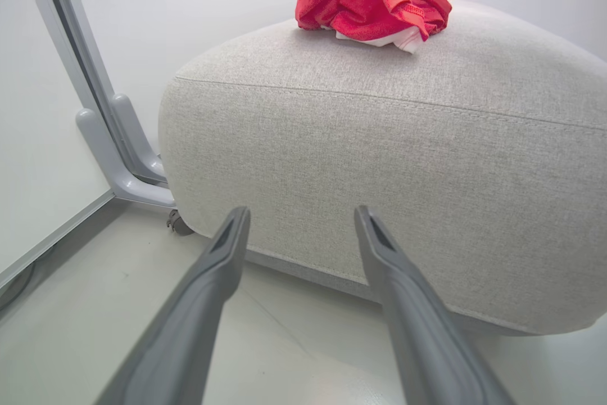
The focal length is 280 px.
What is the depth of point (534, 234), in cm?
22.1
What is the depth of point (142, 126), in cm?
60.8
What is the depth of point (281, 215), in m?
0.317
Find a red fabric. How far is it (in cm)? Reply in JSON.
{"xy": [366, 20], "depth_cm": 26.1}
